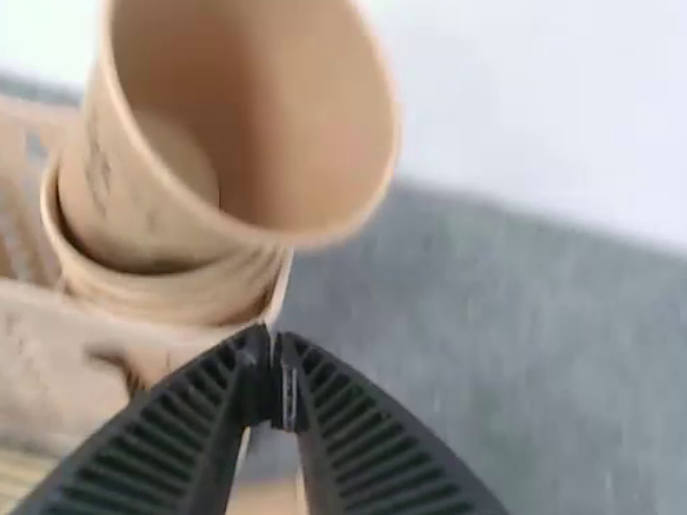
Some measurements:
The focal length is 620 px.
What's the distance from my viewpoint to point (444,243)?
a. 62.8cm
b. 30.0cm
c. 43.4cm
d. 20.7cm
c
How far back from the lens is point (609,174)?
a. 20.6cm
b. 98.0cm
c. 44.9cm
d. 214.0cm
c
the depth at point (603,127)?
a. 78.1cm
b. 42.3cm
b
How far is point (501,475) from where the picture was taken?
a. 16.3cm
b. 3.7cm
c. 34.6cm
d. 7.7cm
c
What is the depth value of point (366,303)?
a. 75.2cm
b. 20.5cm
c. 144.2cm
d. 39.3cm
d
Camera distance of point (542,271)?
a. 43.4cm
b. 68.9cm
a
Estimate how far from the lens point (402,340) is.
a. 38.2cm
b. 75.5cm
a
